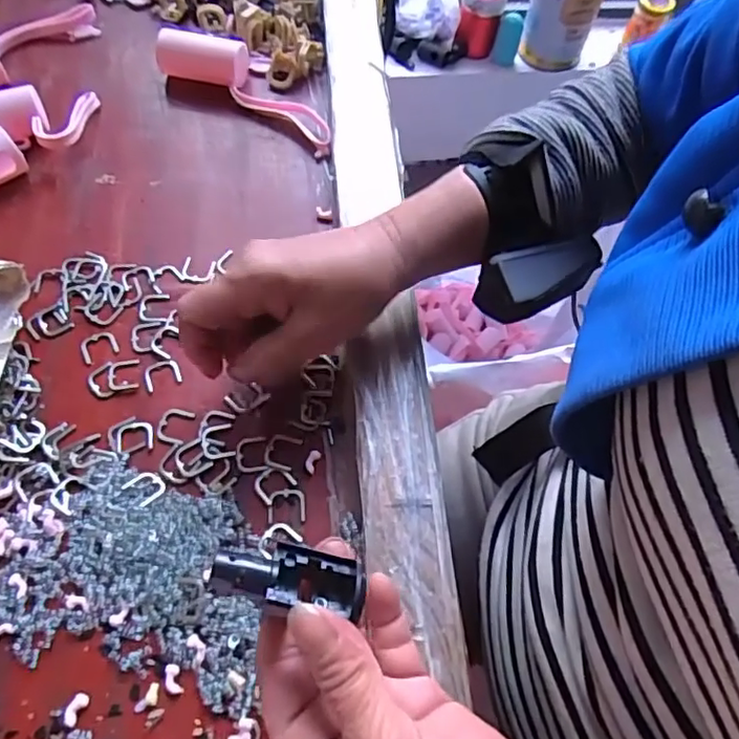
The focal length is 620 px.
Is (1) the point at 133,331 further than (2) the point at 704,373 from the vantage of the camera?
Yes

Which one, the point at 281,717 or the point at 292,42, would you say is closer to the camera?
the point at 281,717

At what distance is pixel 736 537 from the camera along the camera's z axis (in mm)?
159

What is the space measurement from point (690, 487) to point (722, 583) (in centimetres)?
2.4

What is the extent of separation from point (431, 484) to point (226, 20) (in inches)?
15.66

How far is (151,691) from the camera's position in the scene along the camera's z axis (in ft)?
0.906

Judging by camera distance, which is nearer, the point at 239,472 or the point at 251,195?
the point at 239,472

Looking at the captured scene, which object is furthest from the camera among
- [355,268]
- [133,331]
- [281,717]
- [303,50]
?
[303,50]

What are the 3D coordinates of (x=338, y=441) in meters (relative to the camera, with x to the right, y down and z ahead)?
(-0.018, 0.038, 0.334)

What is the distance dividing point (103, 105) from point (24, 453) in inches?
10.44

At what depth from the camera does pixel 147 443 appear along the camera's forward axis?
1.067ft

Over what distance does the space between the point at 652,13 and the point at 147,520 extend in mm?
1298

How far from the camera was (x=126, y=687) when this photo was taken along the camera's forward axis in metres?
0.276

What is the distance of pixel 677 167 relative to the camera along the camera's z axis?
0.693 feet

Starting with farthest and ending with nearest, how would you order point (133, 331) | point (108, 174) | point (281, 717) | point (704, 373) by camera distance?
point (108, 174) → point (133, 331) → point (281, 717) → point (704, 373)

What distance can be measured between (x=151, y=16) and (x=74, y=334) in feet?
1.003

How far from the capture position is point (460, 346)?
0.998m

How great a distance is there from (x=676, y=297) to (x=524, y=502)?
6.80 inches

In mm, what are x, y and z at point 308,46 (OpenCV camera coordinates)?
(-46, -244, 449)

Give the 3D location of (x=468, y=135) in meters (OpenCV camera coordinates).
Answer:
(0.210, -0.506, 1.305)

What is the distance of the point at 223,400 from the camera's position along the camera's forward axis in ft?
1.112

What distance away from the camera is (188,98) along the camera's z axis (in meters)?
0.451

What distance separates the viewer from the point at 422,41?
1.164 metres
